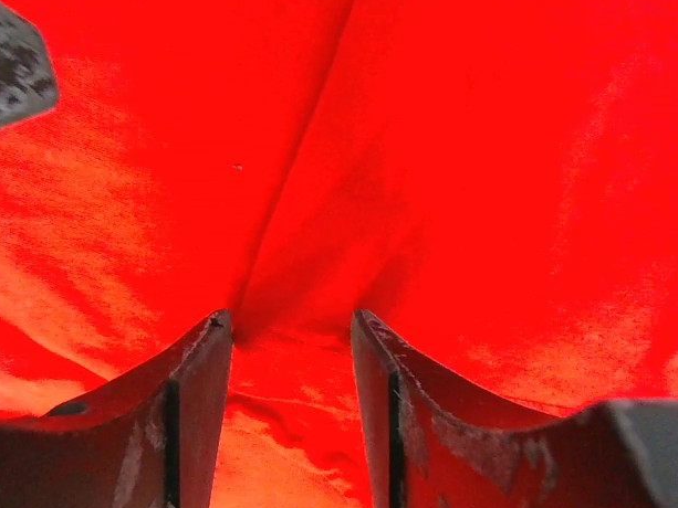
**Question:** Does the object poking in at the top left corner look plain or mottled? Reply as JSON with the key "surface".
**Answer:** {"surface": "mottled"}

**Question:** 200mm: is pixel x=249, y=128 farther than that from the camera? Yes or no?
**Answer:** No

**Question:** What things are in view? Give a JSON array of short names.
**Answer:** ["red cloth", "two gripper fingers", "grey object at the top left corner"]

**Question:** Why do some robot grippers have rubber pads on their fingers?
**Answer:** Rubber pads add friction, so the gripper can hold things without them slipping.

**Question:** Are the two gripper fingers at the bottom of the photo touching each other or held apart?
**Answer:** The two gripper fingers are held apart, with a gap between their tips.

**Question:** Tell me the distance between the camera and the red cloth @ x=483, y=155.
**Answer:** Roughly 134mm

